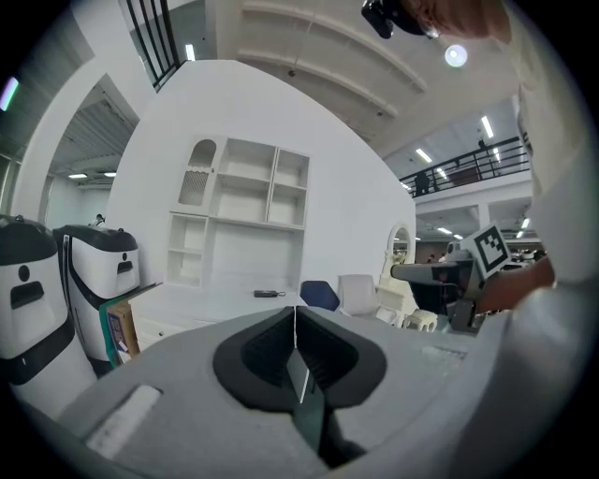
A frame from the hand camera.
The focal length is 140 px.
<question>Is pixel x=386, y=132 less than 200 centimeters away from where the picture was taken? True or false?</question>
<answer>False</answer>
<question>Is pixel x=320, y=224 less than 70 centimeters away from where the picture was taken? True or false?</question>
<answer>False</answer>
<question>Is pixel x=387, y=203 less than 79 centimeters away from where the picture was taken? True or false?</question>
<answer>False</answer>
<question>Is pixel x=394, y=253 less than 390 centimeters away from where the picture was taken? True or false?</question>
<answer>True</answer>
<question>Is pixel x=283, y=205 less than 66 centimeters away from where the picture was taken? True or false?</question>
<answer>False</answer>
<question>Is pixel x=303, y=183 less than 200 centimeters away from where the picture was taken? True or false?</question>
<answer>True</answer>
